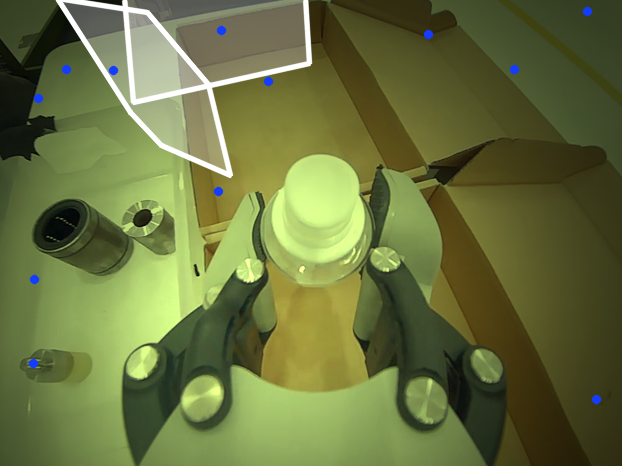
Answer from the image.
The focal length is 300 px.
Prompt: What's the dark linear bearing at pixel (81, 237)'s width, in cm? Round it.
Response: 5 cm

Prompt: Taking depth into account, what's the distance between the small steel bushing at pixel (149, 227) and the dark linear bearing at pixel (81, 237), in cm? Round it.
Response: 5 cm

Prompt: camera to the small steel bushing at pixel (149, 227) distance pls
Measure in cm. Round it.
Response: 27 cm

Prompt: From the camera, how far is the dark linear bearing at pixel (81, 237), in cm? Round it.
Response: 24 cm

